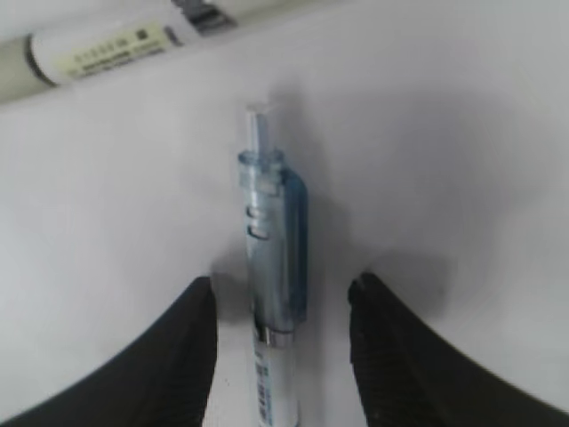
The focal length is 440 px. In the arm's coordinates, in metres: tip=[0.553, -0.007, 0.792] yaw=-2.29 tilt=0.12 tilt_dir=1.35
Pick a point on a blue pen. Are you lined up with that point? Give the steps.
Blue pen: at (271, 294)
Where the gripper would land: (281, 288)
Offset right in the picture ≈ -0.002 m
Offset up in the picture ≈ 0.006 m
Picture right, in the arm's axes = (cos(yaw), sin(yaw)) = (cos(-2.29), sin(-2.29)) = (-0.659, -0.752)
Picture up, in the arm's axes = (-sin(yaw), cos(yaw)) = (0.752, -0.659)
Move = offset right * picture right + offset up * picture up = -0.002 * (-0.659, -0.752) + 0.006 * (0.752, -0.659) = (0.006, -0.002) m
Goal = tip + move = (0.553, -0.007) + (0.006, -0.002) = (0.559, -0.009) m
Length of the move = sqrt(0.006^2 + (-0.002)^2) = 0.006 m
Lined up (within 0.02 m)? 0.006 < 0.02, so yes
